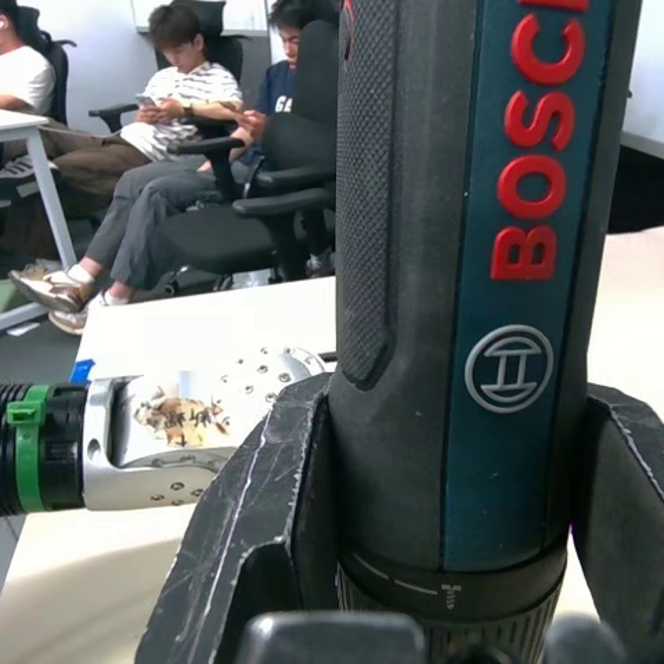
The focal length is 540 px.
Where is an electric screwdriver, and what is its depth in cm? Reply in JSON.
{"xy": [482, 109], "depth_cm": 5.8}
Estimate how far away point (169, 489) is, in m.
0.24
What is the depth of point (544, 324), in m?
0.07
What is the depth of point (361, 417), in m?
0.07
